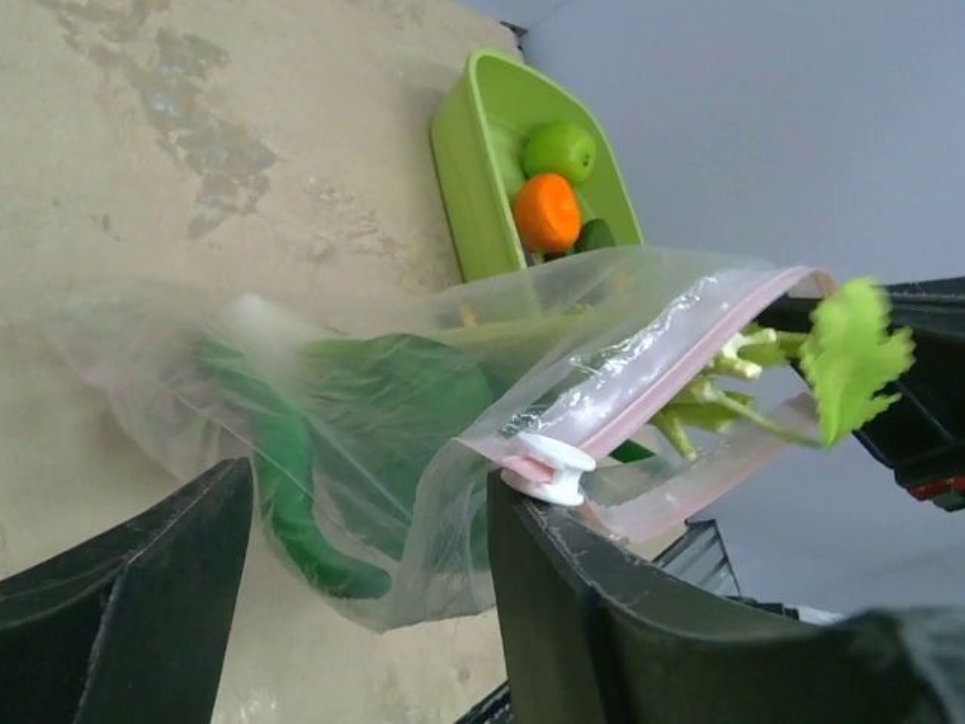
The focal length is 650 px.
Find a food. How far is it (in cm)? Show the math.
Pixel: (558, 151)
Edges: (524, 146), (595, 156)
Apparent size = sqrt((595 - 524)**2 + (156 - 146)**2) = 72 px
Real size ~ 8.0 cm
Distance from the camera = focal length * real size / apparent size = 650 * 8.0 / 72 = 72.2 cm
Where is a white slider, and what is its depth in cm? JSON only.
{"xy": [549, 451], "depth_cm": 12.9}
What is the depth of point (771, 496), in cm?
79.3
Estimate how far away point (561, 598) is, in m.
0.081
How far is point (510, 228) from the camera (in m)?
0.554
